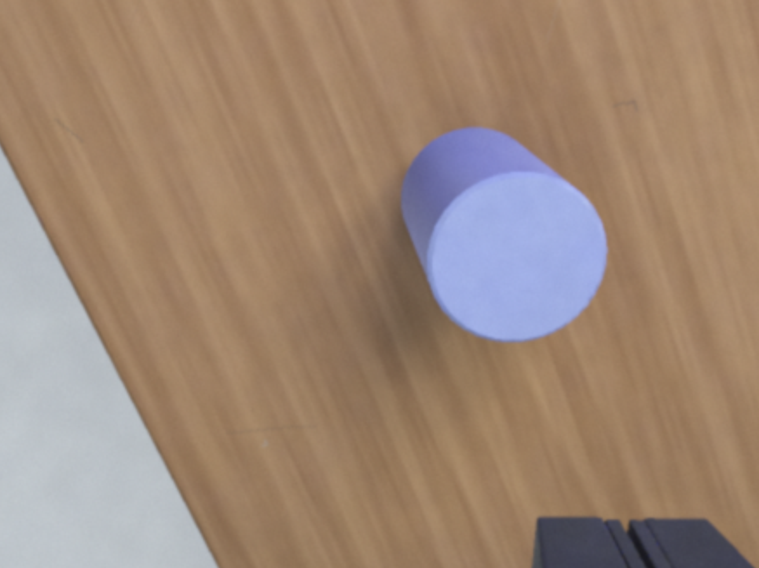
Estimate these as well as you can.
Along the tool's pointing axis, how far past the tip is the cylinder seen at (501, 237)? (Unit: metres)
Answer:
0.10 metres forward.
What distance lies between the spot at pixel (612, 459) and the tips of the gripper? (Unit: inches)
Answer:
It's 7 inches.
